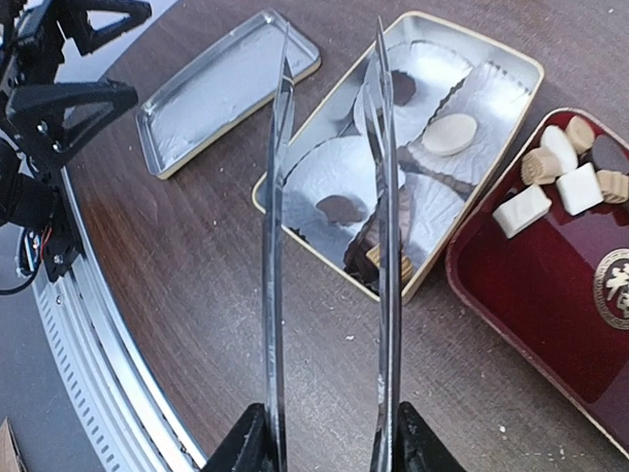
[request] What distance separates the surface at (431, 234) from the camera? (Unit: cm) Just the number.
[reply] 21.8
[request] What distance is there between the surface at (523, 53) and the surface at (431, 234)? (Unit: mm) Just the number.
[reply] 190
